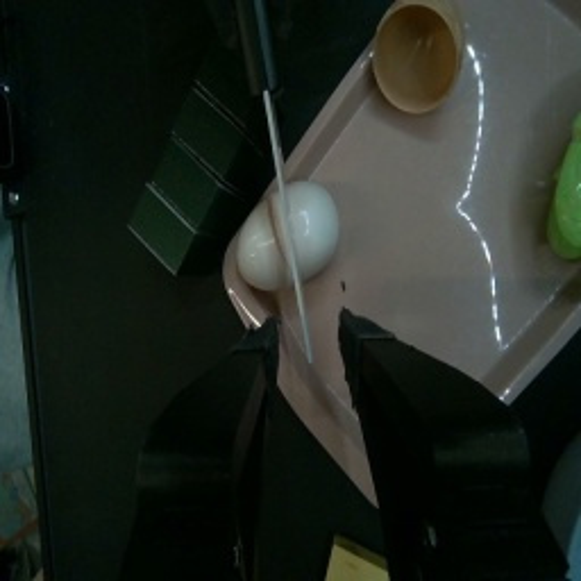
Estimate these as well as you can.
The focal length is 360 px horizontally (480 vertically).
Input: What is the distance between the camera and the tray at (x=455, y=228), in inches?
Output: Estimated at 7.9 in.
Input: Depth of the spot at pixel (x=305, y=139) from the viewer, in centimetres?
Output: Depth: 21.5 cm.
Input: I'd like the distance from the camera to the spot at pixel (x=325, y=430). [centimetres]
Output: Depth: 21.5 cm.
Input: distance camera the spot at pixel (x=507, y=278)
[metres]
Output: The depth is 0.194 m.
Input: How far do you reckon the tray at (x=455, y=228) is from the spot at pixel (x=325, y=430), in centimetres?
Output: Somewhere around 11.6 cm.
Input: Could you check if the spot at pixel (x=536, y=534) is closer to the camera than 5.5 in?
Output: Yes.
